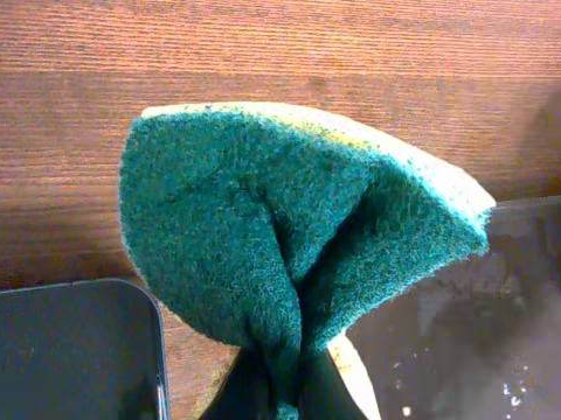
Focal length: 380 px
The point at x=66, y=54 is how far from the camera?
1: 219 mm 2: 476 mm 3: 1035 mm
1: 219 mm
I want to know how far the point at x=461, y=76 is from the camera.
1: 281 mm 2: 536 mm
1: 281 mm
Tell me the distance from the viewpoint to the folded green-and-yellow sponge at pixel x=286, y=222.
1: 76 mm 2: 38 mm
1: 76 mm
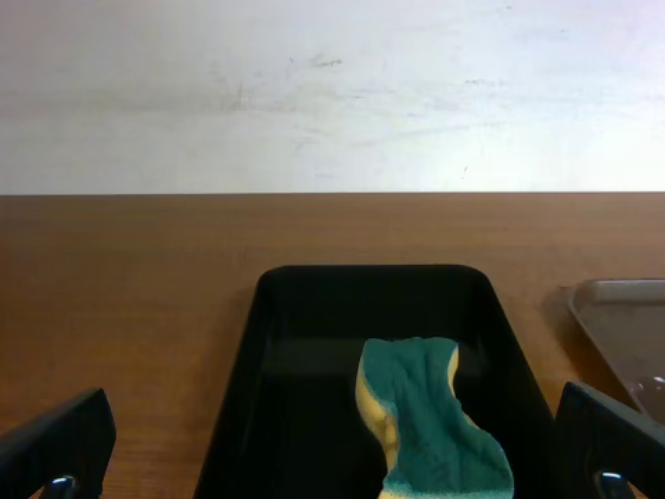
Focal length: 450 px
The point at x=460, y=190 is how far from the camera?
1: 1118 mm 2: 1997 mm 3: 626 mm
3: 626 mm
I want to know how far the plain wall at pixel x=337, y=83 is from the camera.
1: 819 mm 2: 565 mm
2: 565 mm
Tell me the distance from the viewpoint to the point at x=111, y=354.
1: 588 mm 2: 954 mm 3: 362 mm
3: 362 mm
